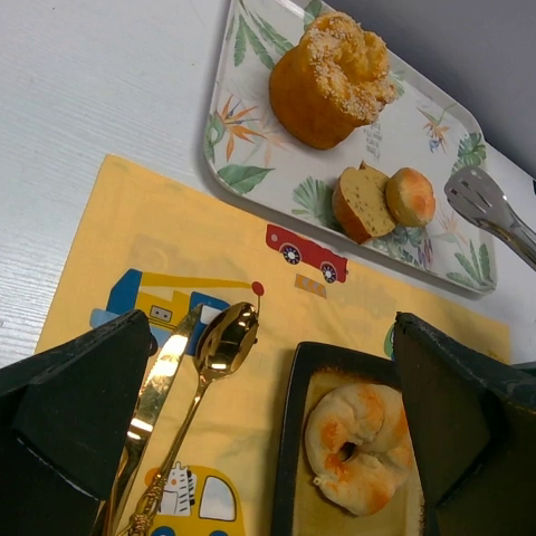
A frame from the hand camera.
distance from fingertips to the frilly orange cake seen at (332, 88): 315mm
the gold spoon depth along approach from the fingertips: 91mm
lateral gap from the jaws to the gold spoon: 39mm to the left
